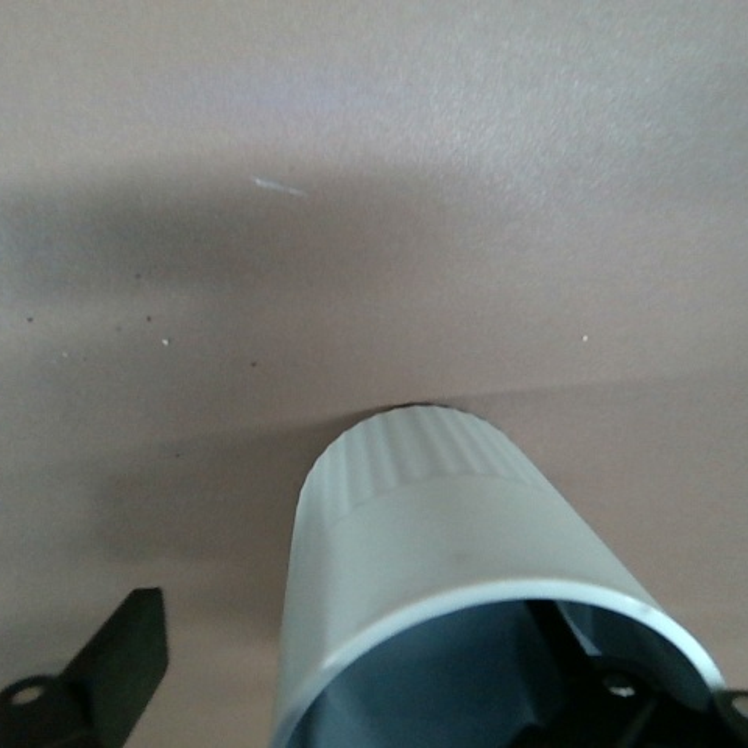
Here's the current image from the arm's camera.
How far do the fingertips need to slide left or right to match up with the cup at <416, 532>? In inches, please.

right 0.7

